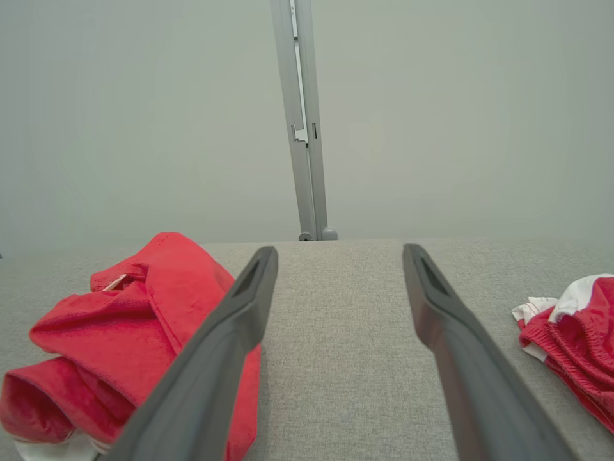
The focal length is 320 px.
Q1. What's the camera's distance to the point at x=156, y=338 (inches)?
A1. 8.5 inches.

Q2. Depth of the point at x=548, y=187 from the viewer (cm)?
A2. 66.9 centimetres.

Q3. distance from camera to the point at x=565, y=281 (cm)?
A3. 33.7 centimetres.

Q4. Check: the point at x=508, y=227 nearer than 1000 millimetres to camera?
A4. Yes.

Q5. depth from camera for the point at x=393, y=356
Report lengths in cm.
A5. 26.7 centimetres.

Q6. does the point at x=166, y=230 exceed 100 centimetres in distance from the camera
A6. No.

